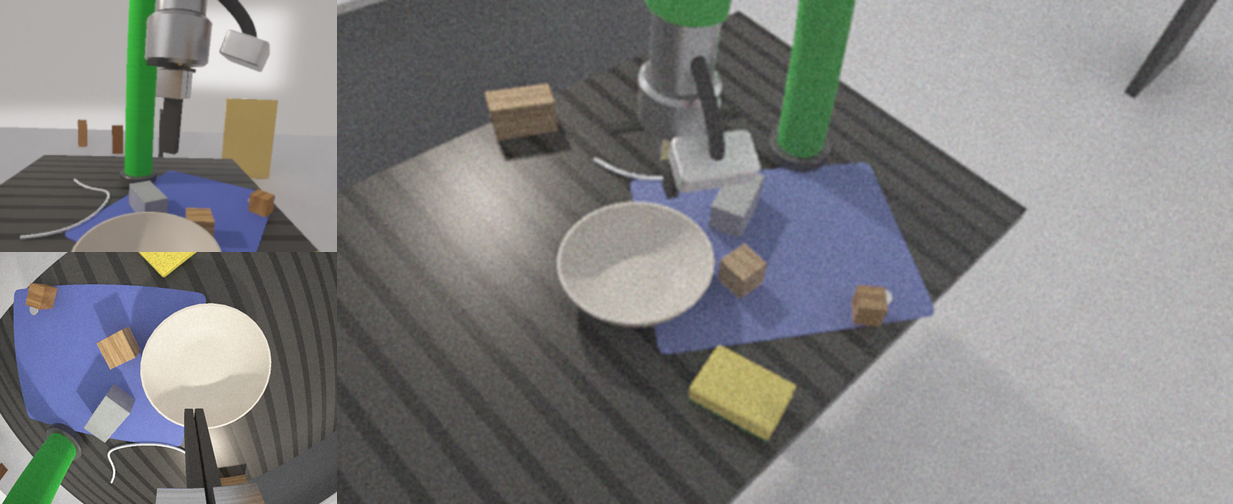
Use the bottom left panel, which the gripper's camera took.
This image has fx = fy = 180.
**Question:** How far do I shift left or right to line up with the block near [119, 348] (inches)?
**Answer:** left 3.4 in

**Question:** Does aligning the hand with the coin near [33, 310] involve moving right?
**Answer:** no

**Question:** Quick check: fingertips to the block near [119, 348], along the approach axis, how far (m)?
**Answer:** 0.118 m

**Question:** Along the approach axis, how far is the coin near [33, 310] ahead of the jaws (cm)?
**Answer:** 14.9 cm

